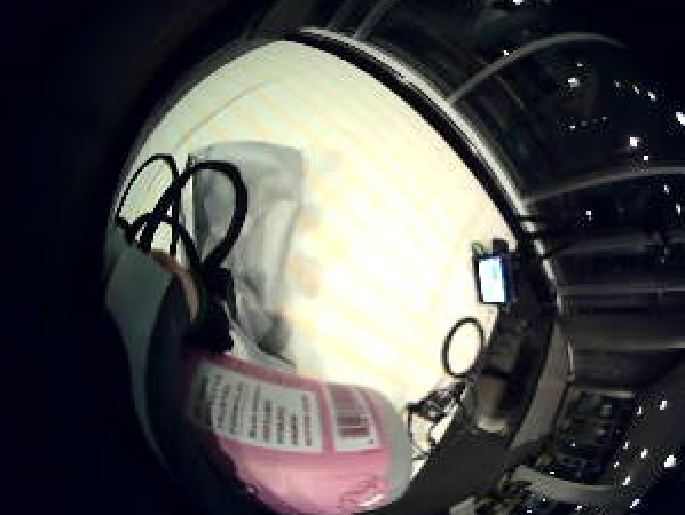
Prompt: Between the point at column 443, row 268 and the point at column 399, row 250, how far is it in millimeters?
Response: Roughly 112 millimetres.

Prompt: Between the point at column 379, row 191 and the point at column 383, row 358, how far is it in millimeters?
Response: Roughly 317 millimetres.

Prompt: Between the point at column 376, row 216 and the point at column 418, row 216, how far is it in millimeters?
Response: Roughly 92 millimetres.

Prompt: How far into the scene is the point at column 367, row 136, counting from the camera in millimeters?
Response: Roughly 355 millimetres.

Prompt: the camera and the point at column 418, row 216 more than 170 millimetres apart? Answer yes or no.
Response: Yes.

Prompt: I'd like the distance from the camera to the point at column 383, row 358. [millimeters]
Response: Roughly 308 millimetres.

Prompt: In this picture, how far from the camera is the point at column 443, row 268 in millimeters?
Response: Roughly 355 millimetres.

